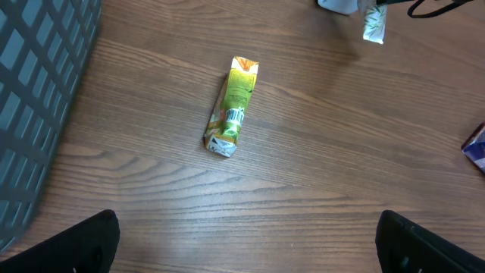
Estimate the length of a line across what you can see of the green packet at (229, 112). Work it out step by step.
Actual size: about 13.7 cm
Opposite edges: (217, 153), (246, 59)
Size in the image = sqrt((246 - 217)^2 + (153 - 59)^2) = 98 px
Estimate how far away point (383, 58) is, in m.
0.51
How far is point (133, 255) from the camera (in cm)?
28.8
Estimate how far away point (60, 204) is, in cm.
28.2
